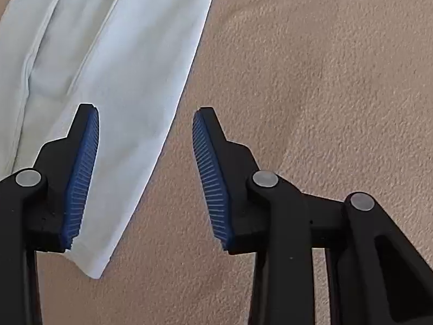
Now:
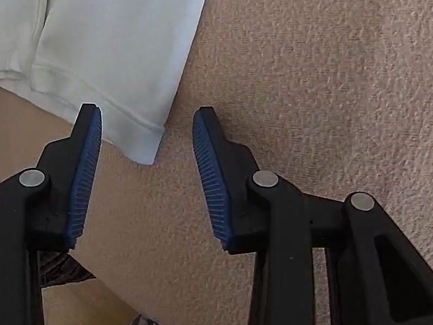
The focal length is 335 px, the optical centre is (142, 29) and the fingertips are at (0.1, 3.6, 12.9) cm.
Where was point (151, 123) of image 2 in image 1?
[103, 249]
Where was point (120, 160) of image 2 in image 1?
[75, 270]
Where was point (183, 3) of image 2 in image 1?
[132, 187]
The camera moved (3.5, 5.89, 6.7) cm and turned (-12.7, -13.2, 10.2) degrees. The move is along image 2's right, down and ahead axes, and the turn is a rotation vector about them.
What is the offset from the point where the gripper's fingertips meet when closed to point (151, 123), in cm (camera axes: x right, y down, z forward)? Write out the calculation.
Same point in image 1: (103, 249)
Lens distortion: large, but it has little effect on this depth
Without the rotation = (103, 249) rotated by (12.7, 13.2, -10.2) degrees = (210, 153)
Parallax in x = 210 - 151 = 59 px
Pixels from centre = 210 - 142 = 68 px
Depth = (focal length · move right - pixels from centre · move ahead) / parallax = (335 · 3.5 - 68 · 6.7) / 59 = (1172.5 - 455.6) / 59 = 716.9 / 59 = 12.2 cm
Right of the camera = (x - centre x) · depth / focal length = (151 - 142) · 12.2 / 335 = 0.3 cm
Down from the camera = (y - centre y) · depth / focal length = (123 - 29) · 12.2 / 335 = 3.4 cm
From the fingertips = (right, down, depth) - fingertips = (0.3, 3.4, 12.2) - (0.1, 3.6, 12.9) = (0.2, -0.2, -0.7) cm
Between the fingers? yes
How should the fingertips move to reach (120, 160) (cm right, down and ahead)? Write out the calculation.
Same point in image 1: (75, 270)
Lens distortion: too large to triangulate
Depth ≈ 14.1 cm
Right of the camera ≈ -1.0 cm
Down from the camera ≈ 5.8 cm
From the fingertips = (right, down, depth) - fingertips = (-1.0, 5.8, 14.1) - (0.1, 3.6, 12.9) = (-1.1, 2.2, 1.2) cm
Between the fingers? no
